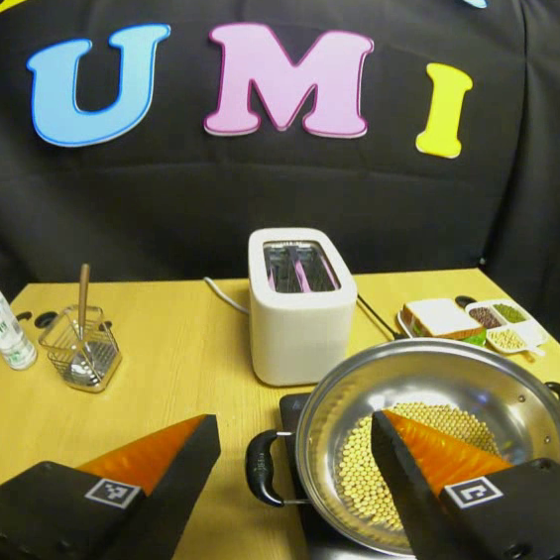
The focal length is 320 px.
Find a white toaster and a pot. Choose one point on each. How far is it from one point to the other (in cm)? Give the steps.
White toaster: at (297, 336), depth ≈ 37.2 cm
Pot: at (434, 371), depth ≈ 31.3 cm
Offset in the image plane ≈ 15.3 cm
Depth offset = 37.2 - 31.3 = 5.9 cm
Straight-line distance = sqrt(offset in the image plane^2 + depth offset^2) = sqrt(15.3^2 + 5.9^2) = 16.4 cm
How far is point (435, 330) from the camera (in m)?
0.45
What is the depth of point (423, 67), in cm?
60.7
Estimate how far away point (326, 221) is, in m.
0.80
